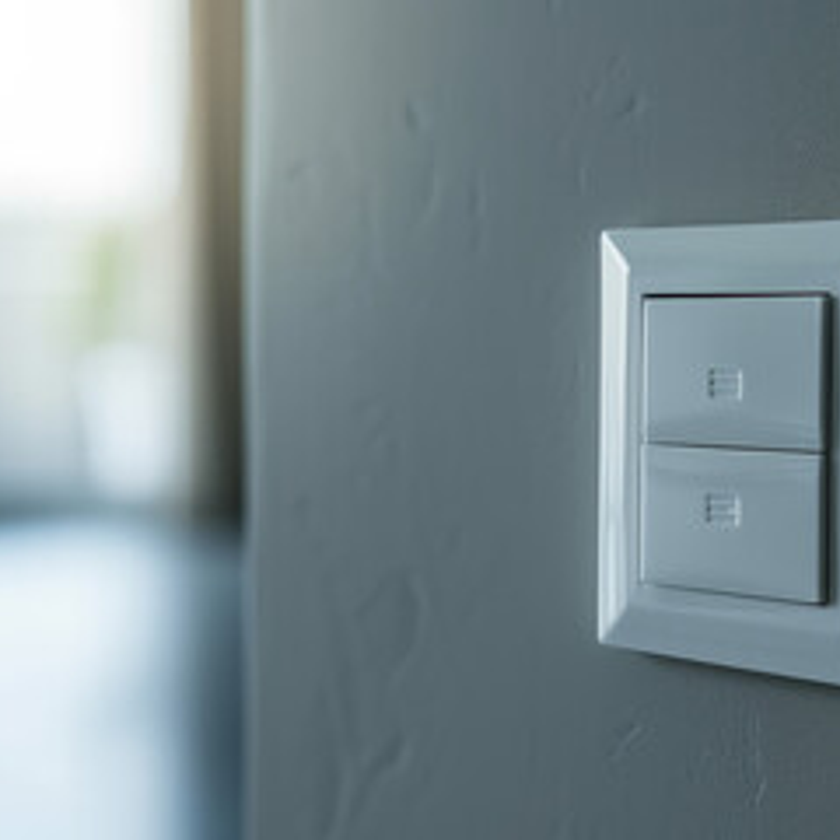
1. please estimate depth for pixel (645,320)
In centimetres, please. A rough figure will do. Tell me briefly.
Relative to the camera, pixel (645,320) sits at a depth of 69 centimeters.
2. What's the depth to the switch face plate at (701,428) in centimetres? A rough figure will do. Tell me briefly.
The z-distance from the camera to the switch face plate at (701,428) is 67 centimeters.
3. Depth reading at pixel (344,29) in centimetres? A rough figure will do. Tell me briefly.
Relative to the camera, pixel (344,29) sits at a depth of 77 centimeters.
4. Say the depth of pixel (778,337). In centimetres, please. A rough figure will do. Tell me briefly.
Along the camera's viewing axis, pixel (778,337) is 66 centimeters out.
5. Let me know the depth of pixel (796,197). In centimetres, please. A rough figure will do. Tell me briefly.
From where the picture was taken, pixel (796,197) is about 67 centimeters away.
6. In three-dimensional space, how far apart are the switch face plate at (701,428) and pixel (344,29) in centimetres? A rough figure will do. Tell me briefly.
The distance from the switch face plate at (701,428) to pixel (344,29) is 18 centimeters.
